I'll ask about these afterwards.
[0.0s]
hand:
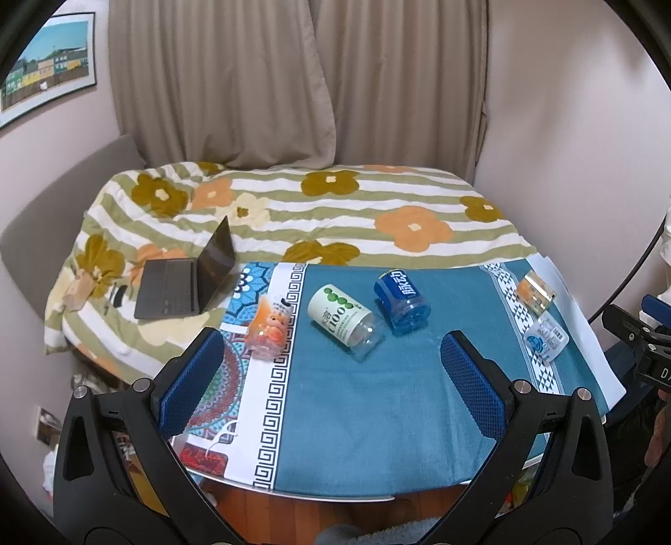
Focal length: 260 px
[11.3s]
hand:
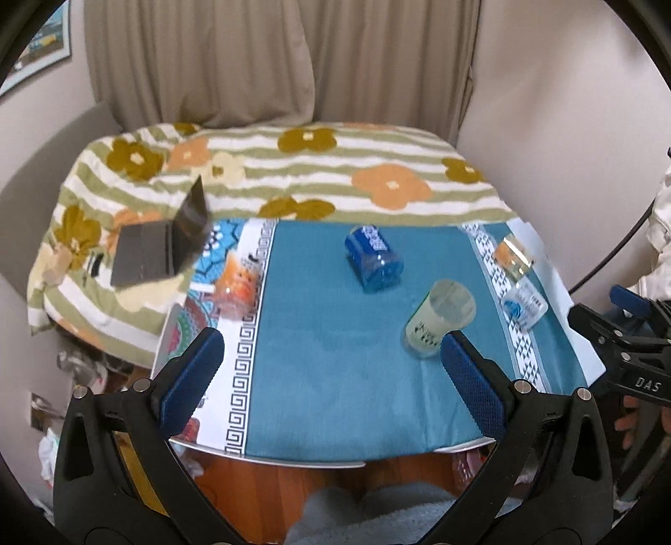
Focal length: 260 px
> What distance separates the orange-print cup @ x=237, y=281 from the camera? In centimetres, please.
About 33.6 cm.
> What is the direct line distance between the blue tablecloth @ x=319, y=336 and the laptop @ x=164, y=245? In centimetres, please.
About 64.1 cm.
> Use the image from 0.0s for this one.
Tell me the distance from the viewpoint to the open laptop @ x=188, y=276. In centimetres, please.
About 76.8 cm.
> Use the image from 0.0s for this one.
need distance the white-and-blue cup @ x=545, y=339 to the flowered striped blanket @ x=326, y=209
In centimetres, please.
About 87.3 cm.
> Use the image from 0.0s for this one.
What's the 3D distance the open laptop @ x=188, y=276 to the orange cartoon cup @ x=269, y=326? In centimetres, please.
About 58.2 cm.
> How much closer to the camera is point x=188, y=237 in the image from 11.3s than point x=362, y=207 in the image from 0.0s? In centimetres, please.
29.2 cm.
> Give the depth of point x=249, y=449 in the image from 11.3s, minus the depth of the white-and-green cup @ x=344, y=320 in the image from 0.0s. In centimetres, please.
-11.5 cm.
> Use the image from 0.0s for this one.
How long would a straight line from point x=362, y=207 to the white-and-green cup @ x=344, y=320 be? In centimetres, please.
About 73.9 cm.
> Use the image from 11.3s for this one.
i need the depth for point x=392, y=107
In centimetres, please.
About 132.8 cm.
